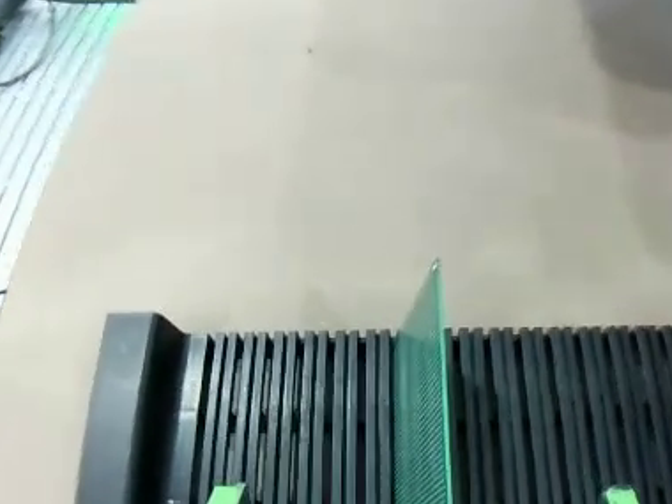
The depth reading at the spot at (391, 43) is 49.3 centimetres.
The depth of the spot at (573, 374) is 29.8 centimetres.
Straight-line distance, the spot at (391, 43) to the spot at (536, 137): 14.8 centimetres.
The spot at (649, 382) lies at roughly 29.1 centimetres from the camera.
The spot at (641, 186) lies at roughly 38.8 centimetres from the camera.
